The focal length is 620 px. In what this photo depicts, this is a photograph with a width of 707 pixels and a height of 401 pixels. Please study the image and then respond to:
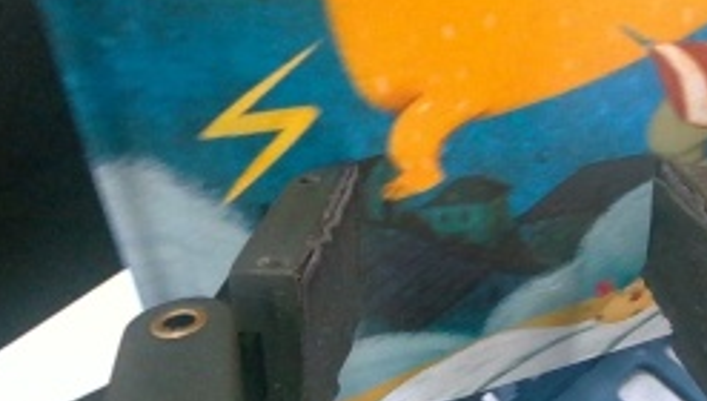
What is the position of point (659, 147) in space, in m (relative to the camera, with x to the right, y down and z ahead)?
(0.063, -0.011, 0.120)

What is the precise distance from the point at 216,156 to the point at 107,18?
2.5cm

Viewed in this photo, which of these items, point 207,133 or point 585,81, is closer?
point 207,133

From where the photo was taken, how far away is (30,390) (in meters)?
0.365

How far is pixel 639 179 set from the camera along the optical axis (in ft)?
0.397

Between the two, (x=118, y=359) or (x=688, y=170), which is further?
(x=688, y=170)

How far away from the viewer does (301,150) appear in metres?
0.089

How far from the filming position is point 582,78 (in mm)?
109

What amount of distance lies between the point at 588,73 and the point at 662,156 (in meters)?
0.029

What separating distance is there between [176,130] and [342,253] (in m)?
0.026

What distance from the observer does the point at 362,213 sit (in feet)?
0.320

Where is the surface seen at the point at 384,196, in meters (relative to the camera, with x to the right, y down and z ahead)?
(0.006, -0.001, 0.108)

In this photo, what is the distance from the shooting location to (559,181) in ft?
0.392

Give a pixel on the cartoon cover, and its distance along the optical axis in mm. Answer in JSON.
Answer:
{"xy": [533, 15], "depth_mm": 101}

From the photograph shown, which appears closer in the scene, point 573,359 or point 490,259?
point 490,259

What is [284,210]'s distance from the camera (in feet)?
0.271

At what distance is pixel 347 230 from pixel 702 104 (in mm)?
81

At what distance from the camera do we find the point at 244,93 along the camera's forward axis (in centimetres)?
8.7
